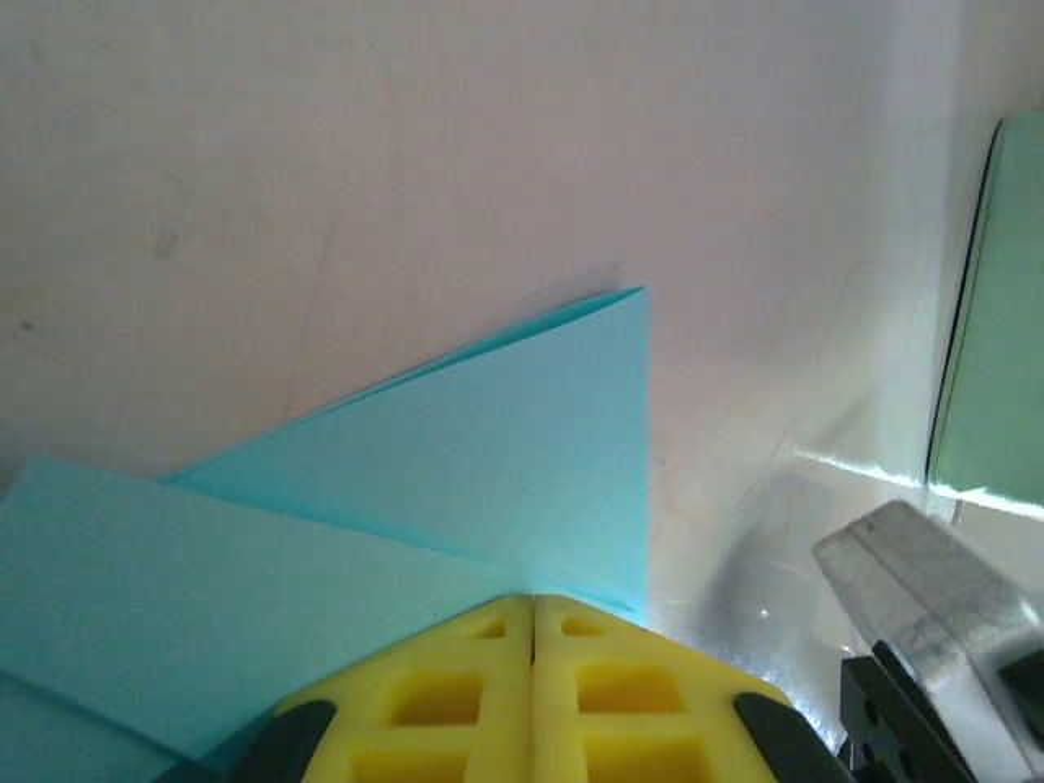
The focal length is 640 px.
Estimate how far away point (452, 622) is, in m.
0.082
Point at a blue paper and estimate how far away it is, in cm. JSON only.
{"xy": [168, 610], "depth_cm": 5.7}
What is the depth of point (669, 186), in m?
0.105
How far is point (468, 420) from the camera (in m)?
0.081
